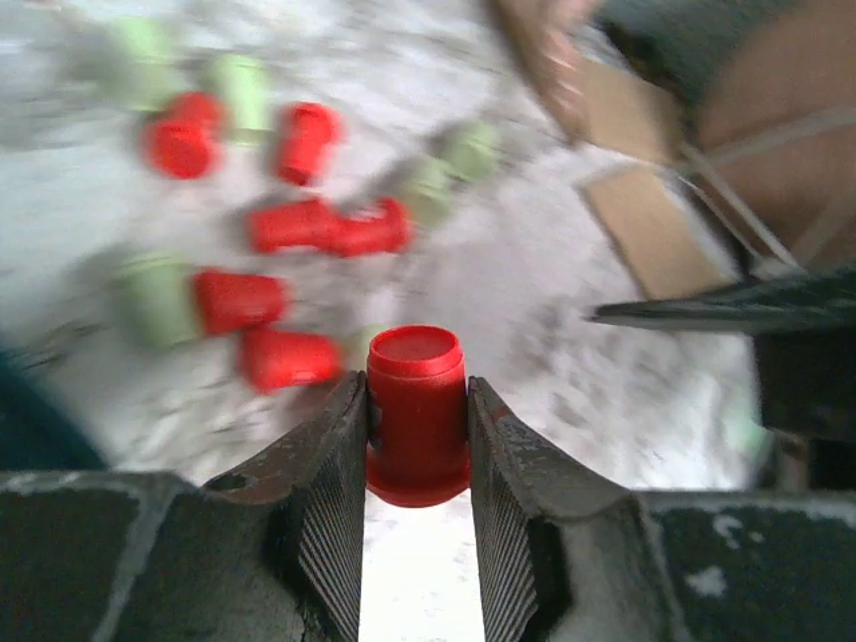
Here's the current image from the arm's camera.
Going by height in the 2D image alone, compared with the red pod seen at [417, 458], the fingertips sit higher.
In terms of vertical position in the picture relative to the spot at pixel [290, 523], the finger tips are further up.
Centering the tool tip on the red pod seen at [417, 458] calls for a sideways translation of 0.4 cm to the right.
